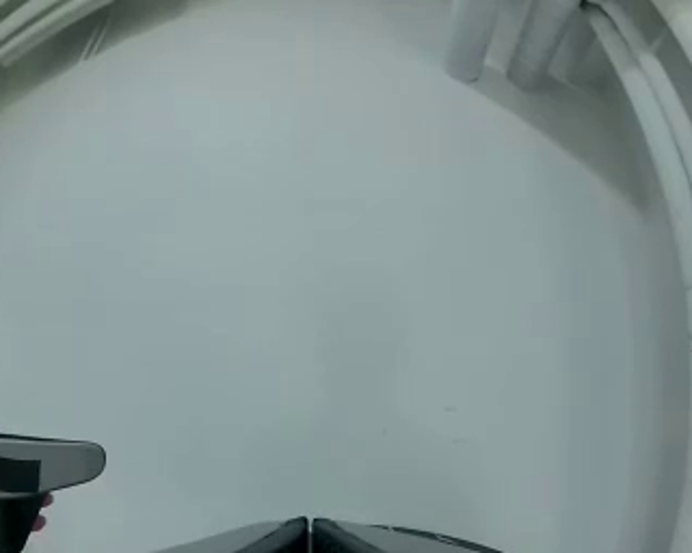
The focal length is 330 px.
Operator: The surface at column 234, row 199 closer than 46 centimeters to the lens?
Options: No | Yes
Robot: No
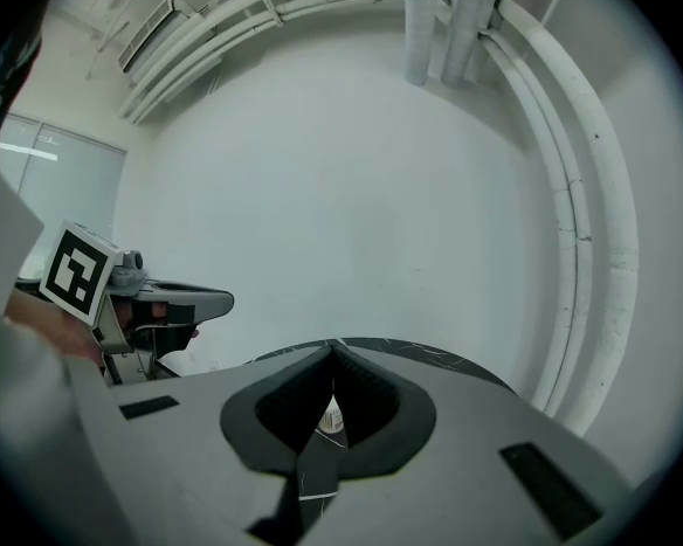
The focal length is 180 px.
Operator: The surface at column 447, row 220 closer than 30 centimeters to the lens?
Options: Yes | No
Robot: No
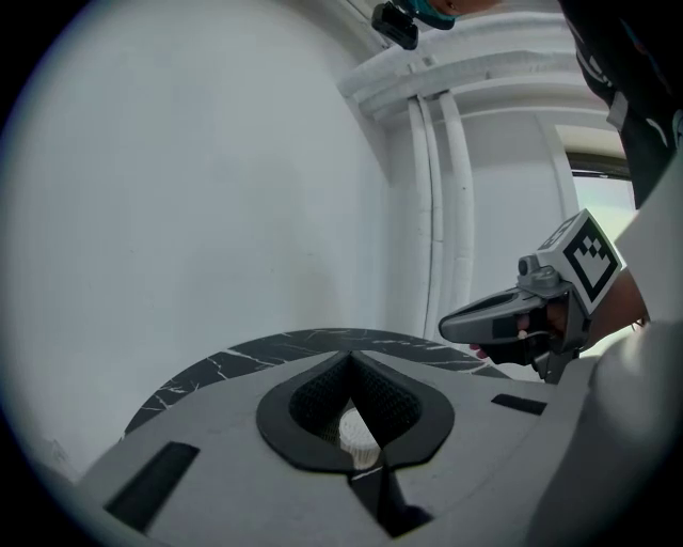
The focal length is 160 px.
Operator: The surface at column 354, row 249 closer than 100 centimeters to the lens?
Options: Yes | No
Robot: Yes
